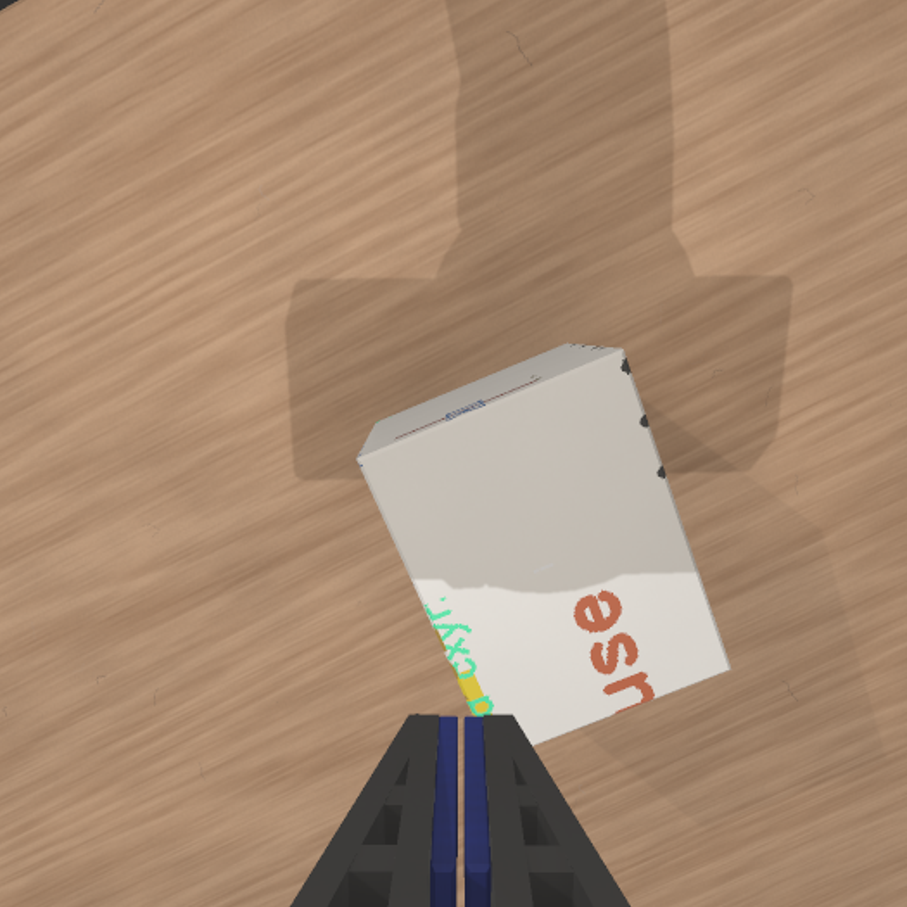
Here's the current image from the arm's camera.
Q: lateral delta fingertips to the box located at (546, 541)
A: 1.8 centimetres to the right
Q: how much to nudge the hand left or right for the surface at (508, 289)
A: 1.3 centimetres to the right
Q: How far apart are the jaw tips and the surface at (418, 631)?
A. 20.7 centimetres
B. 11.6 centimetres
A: B
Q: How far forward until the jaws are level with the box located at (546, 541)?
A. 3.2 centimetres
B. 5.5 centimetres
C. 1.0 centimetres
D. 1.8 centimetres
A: B
